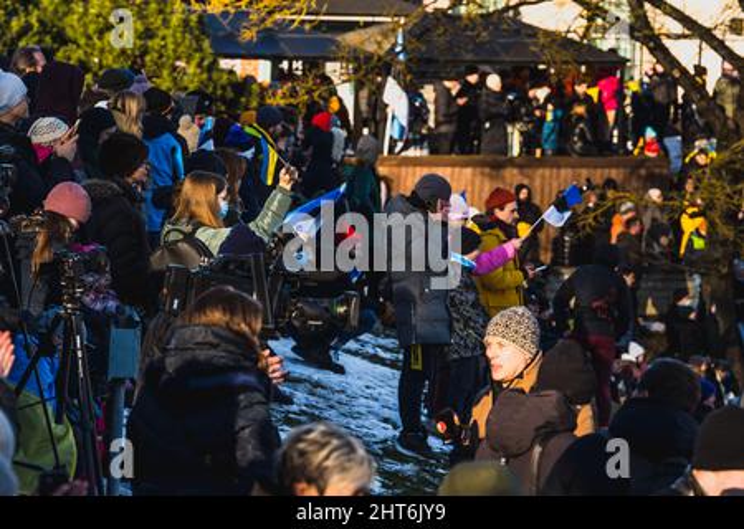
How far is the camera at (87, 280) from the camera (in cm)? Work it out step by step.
Endpoints: (71, 243), (105, 308)
Actual size ~ 30.9 cm
Apparent size = sqrt((105 - 71)**2 + (308 - 243)**2) = 73 px
Focal length ~ 2340 px
Distance from the camera = focal length * actual size / apparent size = 2340 * 30.9 / 73 = 990.5 cm
